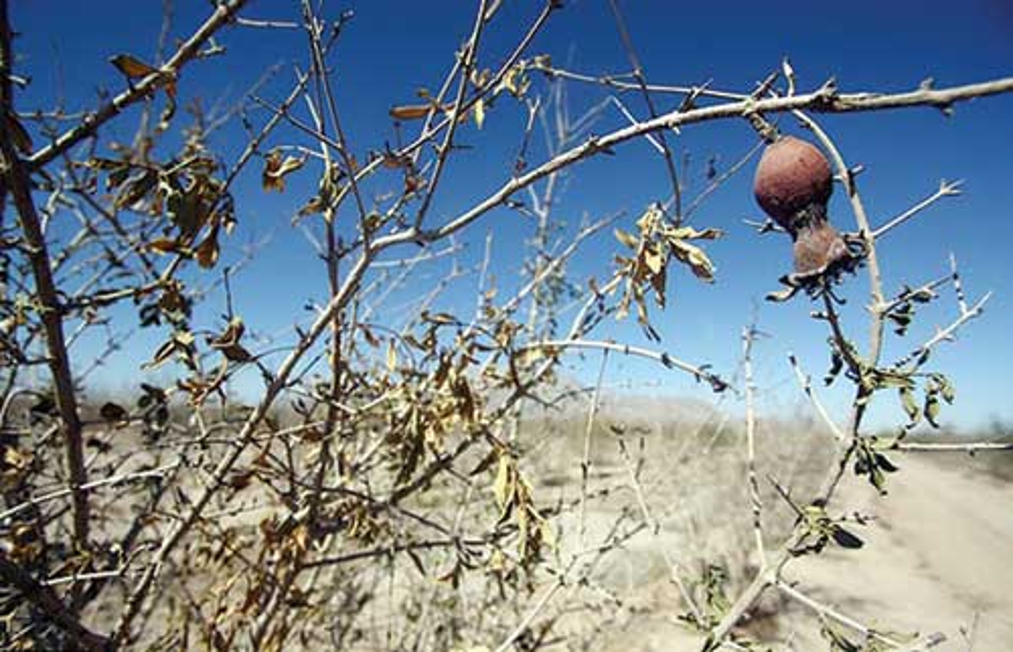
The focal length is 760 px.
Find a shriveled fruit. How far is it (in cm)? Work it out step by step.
Location: (801, 201)
Opposite edges: (778, 138), (825, 270)
Size in the image = √((825 − 778)² + (270 − 138)²) = 140 px
Physical size ≈ 5.2 cm
Depth = focal length × physical size / size in the image = 760 × 5.2 / 140 = 28.2 cm
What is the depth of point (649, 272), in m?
0.31
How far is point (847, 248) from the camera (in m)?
0.29
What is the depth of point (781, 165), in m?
0.28
